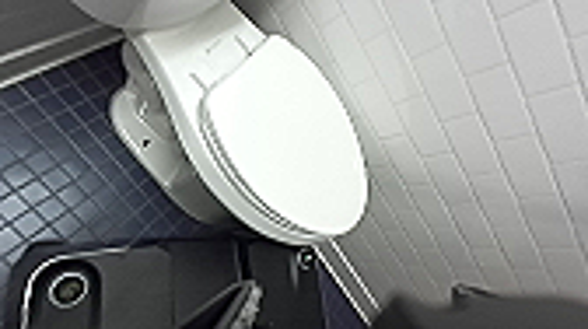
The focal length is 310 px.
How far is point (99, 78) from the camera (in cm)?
88.3
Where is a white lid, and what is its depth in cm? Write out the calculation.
Location: (278, 124)
Edge pixels: (239, 71), (344, 228)
Span in the image = √((344 − 239)² + (228 − 71)²) = 189 px
True span ≈ 39.9 cm
Depth = focal length × true span / span in the image = 310 × 39.9 / 189 = 65.4 cm
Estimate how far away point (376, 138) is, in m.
0.81
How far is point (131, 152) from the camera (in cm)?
89.3
